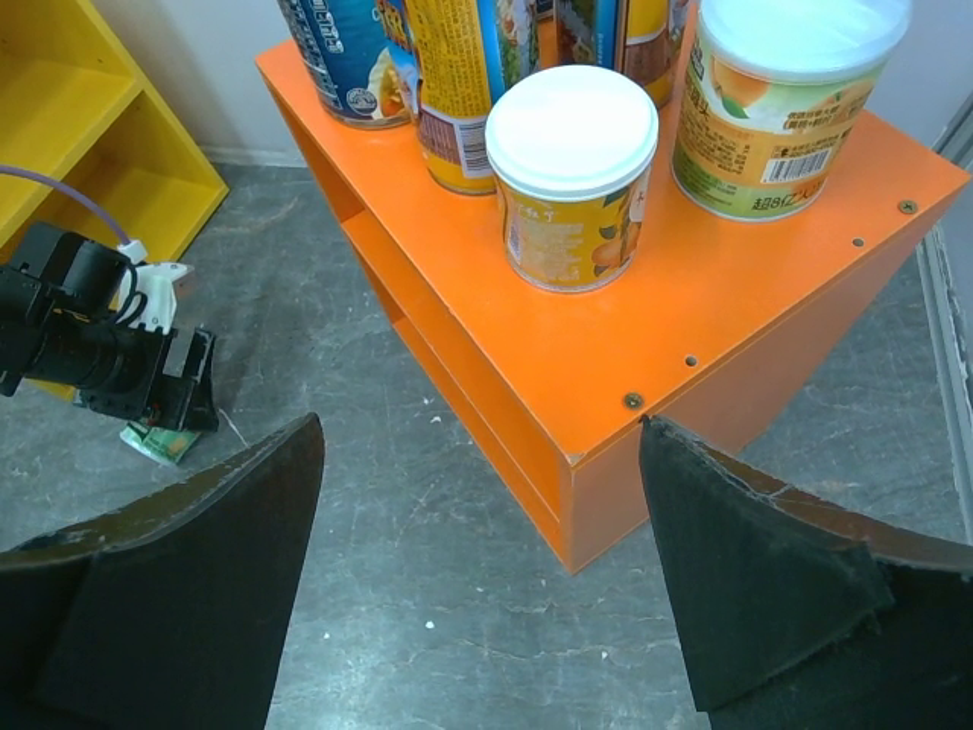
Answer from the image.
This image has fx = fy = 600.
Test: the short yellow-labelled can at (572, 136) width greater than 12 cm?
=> no
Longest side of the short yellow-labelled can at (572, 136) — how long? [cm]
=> close to 9.3 cm
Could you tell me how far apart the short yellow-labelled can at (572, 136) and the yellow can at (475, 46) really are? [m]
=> About 0.056 m, straight-line.
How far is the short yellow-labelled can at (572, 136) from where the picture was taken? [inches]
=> Approximately 8.8 in.
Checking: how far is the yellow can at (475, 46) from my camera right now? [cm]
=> 23.5 cm.
